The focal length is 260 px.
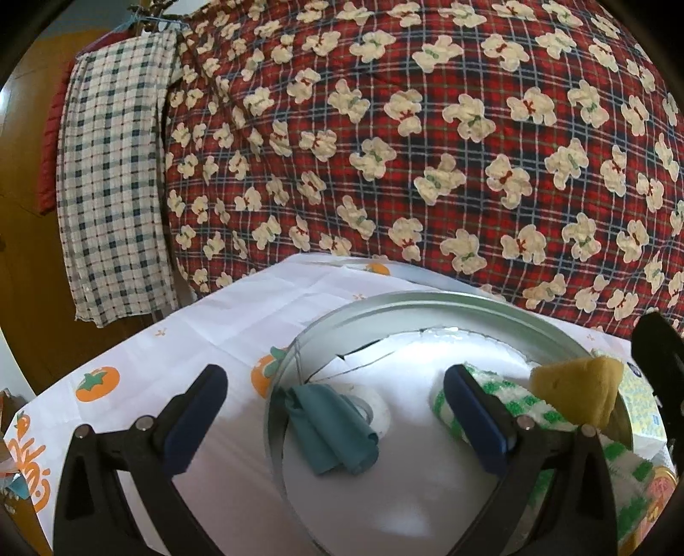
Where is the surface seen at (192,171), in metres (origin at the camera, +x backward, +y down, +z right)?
(-0.599, -0.339, -0.399)

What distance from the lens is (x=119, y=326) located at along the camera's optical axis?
2.287 ft

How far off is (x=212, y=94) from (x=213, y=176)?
0.251 metres

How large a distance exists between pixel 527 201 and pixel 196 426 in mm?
415

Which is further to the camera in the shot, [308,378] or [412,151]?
[412,151]

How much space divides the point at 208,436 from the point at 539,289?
0.463m

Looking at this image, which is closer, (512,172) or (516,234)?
(512,172)

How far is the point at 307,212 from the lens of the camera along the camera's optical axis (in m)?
0.507

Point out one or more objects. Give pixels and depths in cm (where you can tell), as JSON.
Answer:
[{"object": "crumpled teal cloth", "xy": [331, 432], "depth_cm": 14.0}, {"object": "checked cloth", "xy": [112, 170]}, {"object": "round metal tray", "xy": [427, 299], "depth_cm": 25.9}, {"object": "yellow sponge", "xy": [577, 391]}, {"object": "green-and-white striped towel", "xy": [525, 410]}]

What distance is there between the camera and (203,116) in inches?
20.90

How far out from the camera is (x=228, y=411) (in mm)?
189

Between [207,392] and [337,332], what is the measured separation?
0.153 meters

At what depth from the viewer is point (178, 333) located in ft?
0.918

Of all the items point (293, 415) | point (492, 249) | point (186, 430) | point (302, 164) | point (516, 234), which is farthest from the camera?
point (302, 164)

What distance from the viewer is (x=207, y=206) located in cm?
62.8

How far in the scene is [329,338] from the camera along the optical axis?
22.6cm

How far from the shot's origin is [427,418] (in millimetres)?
181

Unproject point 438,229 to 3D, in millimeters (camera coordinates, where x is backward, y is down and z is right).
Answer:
(-369, -97, 159)
